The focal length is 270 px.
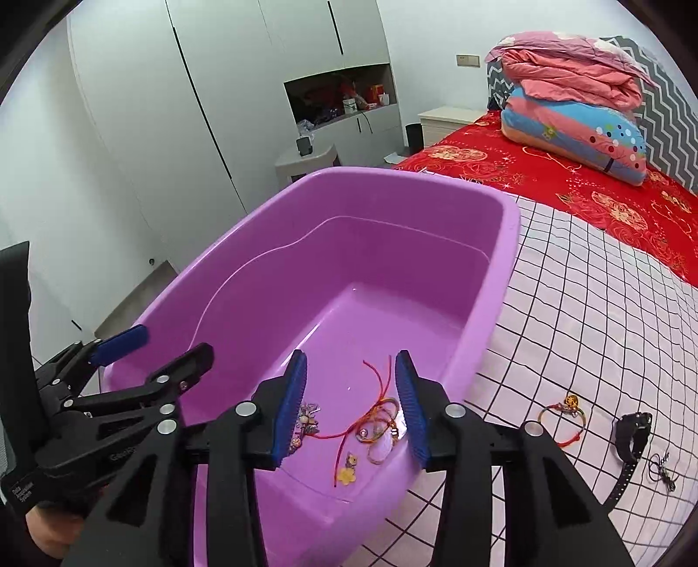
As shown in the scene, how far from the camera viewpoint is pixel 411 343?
33.3cm

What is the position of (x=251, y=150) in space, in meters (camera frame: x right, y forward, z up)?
(-0.541, 1.235, 0.807)

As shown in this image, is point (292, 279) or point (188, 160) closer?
point (292, 279)

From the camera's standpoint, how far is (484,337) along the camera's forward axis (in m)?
0.121

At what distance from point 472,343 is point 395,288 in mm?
253

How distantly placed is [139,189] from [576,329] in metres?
1.574

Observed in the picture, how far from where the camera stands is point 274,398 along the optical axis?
0.292 ft

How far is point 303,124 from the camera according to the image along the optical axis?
4.660 feet

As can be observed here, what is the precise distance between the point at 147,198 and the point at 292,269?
1200 mm

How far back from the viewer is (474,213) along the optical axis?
0.744 feet

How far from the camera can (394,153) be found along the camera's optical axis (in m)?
2.049

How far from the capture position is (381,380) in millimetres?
308

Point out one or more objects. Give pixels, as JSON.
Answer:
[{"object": "black watch", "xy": [630, 441]}, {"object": "pink checked cloth", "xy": [588, 314]}, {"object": "red-cord bracelet", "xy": [562, 414]}, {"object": "small dark cord pendant", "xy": [660, 469]}]

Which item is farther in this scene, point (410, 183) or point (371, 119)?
point (371, 119)

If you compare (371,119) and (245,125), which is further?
(371,119)

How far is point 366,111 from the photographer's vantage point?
5.391ft

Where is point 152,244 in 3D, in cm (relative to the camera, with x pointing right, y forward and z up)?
(-143.0, 151.9, 38.5)

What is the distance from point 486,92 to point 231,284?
6.610ft
